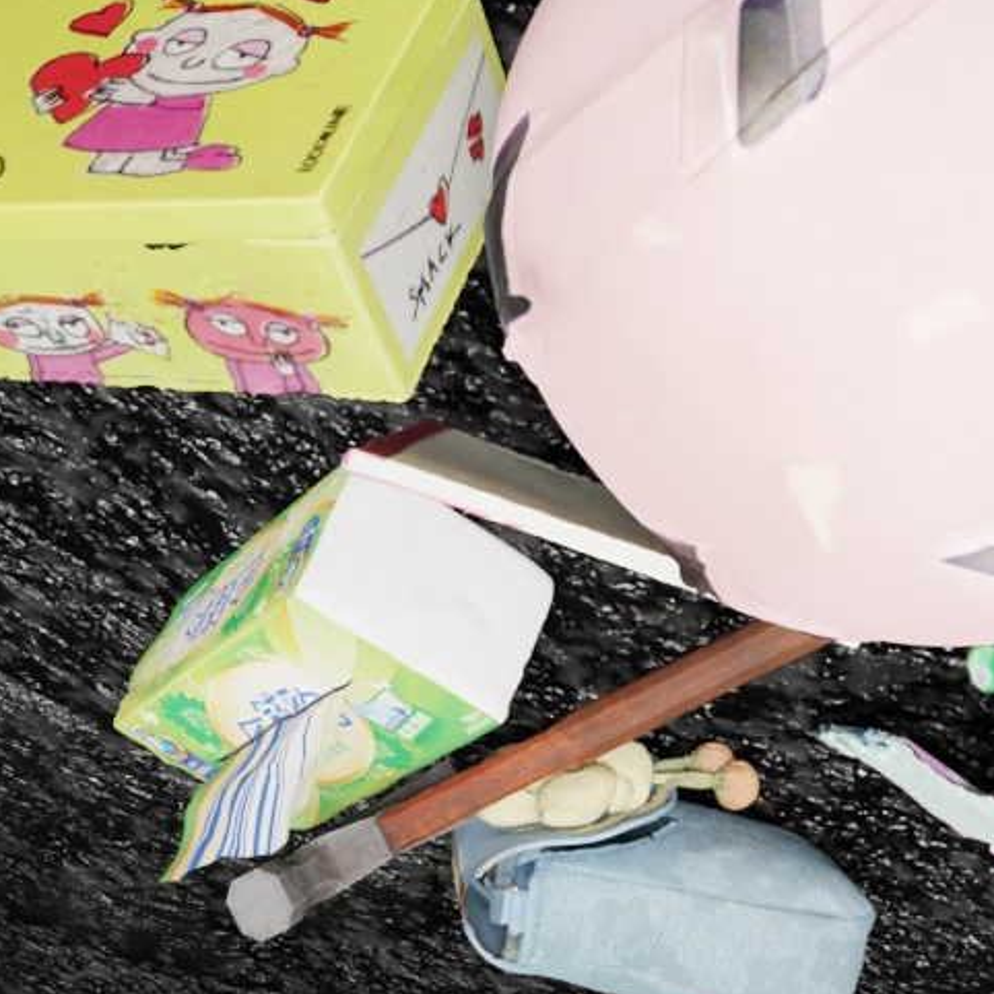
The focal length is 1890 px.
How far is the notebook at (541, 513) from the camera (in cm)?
62.0
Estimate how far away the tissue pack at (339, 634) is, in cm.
79.3
